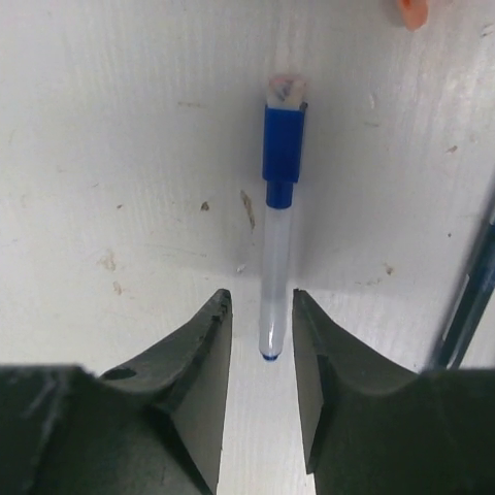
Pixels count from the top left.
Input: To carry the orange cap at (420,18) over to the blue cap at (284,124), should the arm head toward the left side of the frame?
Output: Yes
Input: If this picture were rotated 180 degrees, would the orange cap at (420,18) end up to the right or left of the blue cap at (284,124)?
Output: Left
